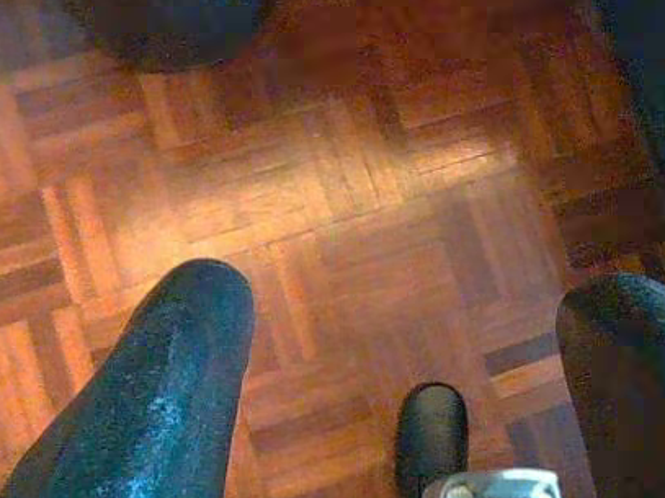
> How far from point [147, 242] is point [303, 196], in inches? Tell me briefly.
Measured point to point, point [303, 196] and point [147, 242] are 6 inches apart.
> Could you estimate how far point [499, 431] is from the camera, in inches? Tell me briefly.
From the lens, point [499, 431] is about 25 inches away.
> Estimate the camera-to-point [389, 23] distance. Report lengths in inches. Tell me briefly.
Point [389, 23] has a depth from the camera of 28 inches.
